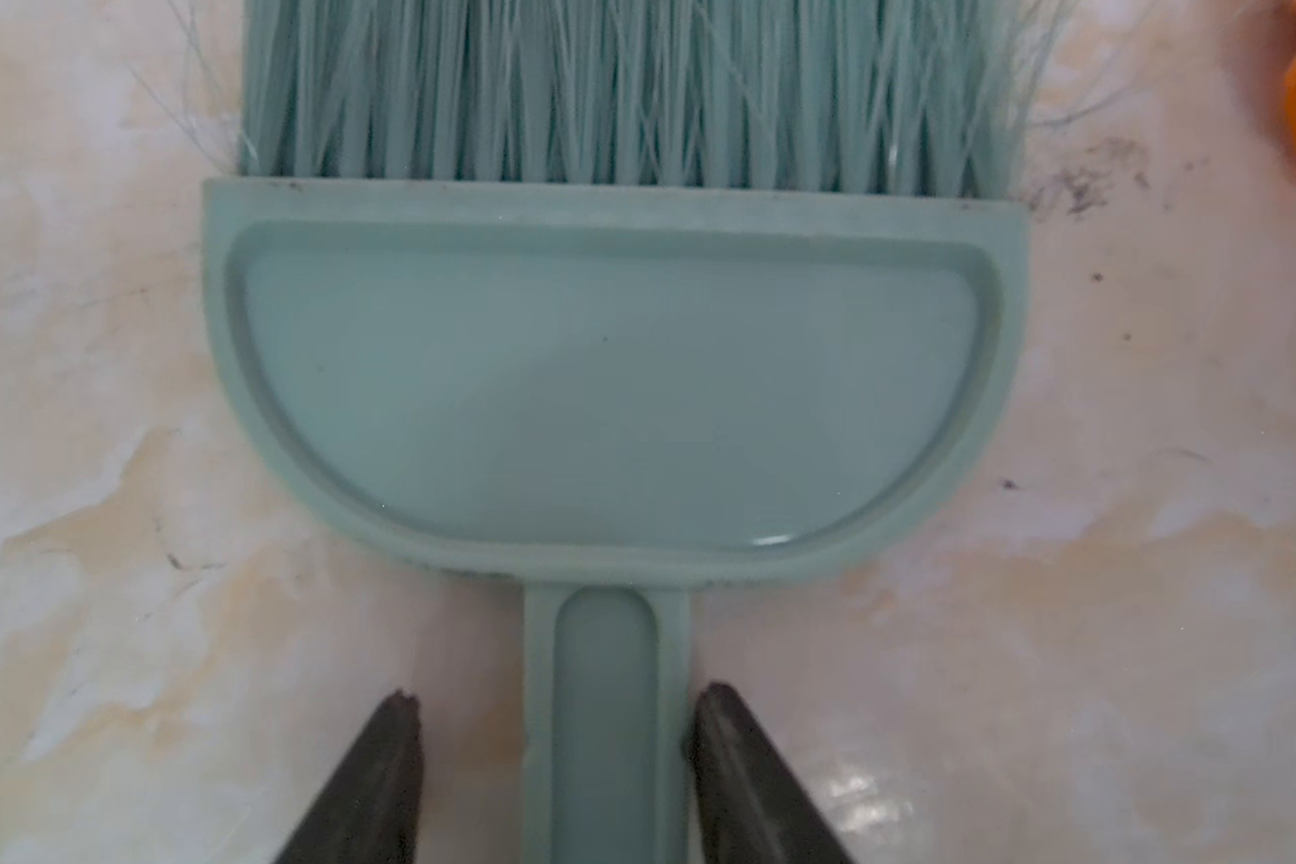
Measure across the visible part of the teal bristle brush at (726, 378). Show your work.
Physical span ~ 11.4 cm
Edge pixels: (221, 375), (1010, 381)
Span in pixels = sqrt((1010 - 221)**2 + (381 - 375)**2) = 789 px
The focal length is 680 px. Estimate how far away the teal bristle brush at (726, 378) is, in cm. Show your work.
Depth = focal length * physical span / span in pixels = 680 * 11.4 / 789 = 9.8 cm
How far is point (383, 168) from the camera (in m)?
0.103
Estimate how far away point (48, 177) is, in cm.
11.0
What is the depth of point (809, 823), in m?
0.068
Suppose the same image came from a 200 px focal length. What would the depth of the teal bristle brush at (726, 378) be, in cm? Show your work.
Depth = focal length * physical span / span in pixels = 200 * 11.4 / 789 = 2.9 cm
